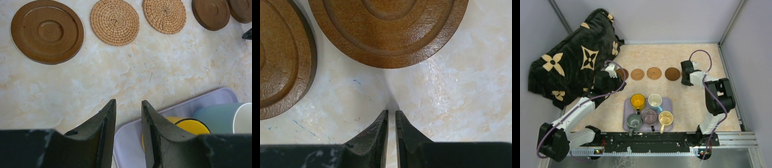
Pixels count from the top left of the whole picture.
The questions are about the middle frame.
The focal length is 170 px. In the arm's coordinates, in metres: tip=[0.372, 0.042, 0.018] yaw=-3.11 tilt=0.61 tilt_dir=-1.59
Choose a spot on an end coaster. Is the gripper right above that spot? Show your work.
End coaster: at (388, 21)
Spot straight below the gripper: (392, 112)
Gap right in the image ≈ -0.004 m
Gap up in the image ≈ 0.074 m
Image right, in the arm's axes = (cos(yaw), sin(yaw)) = (cos(-3.11), sin(-3.11)) = (-1.000, -0.032)
Image up, in the arm's axes = (-sin(yaw), cos(yaw)) = (0.032, -1.000)
Move = gap right × image right + gap up × image up = -0.004 × (-1.000, -0.032) + 0.074 × (0.032, -1.000) = (0.006, -0.074) m
New position = tip + move = (0.372, 0.042) + (0.006, -0.074) = (0.378, -0.032) m
Distance to move = √(0.006² + (-0.074)²) = 0.074 m
Lined up (within 0.02 m)? 0.074 ≥ 0.02, so no
